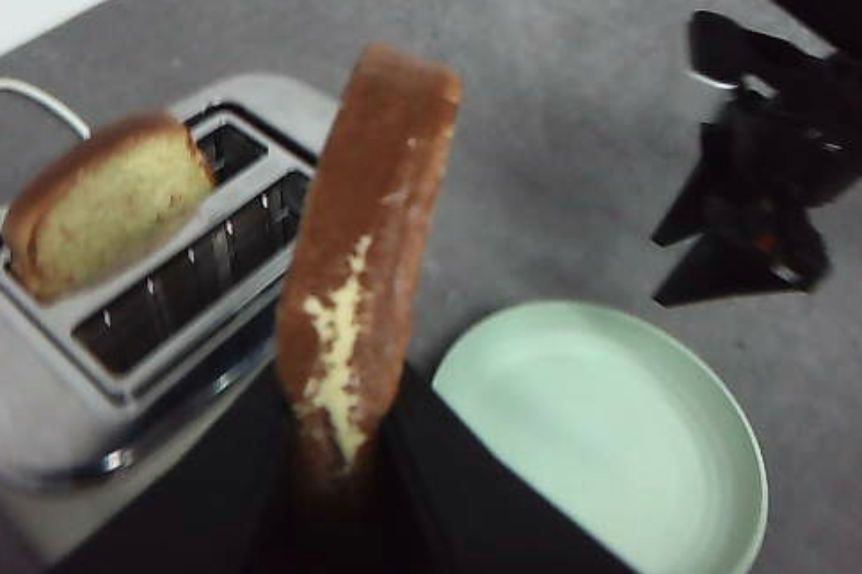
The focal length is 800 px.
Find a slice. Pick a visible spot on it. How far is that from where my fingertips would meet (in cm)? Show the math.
Where the fingertips would meet: pixel (345, 361), depth ≈ 12.3 cm
Slice: pixel (114, 198), depth ≈ 38.2 cm
Forward = object depth - fingertip depth = 38.2 - 12.3 = 25.9 cm
Right of the fingertips ≈ -10.7 cm
Down from the fingertips ≈ -1.5 cm
Distance = sqrt(forward^2 + right^2 + down^2) = sqrt(25.9^2 + (-10.7)^2 + (-1.5)^2) = 28.1 cm
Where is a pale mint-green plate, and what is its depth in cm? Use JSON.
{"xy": [592, 402], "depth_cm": 53.2}
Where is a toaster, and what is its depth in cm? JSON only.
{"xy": [59, 393], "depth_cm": 33.3}
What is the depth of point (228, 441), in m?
0.090
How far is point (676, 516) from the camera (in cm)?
48.3
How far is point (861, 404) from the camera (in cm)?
53.9
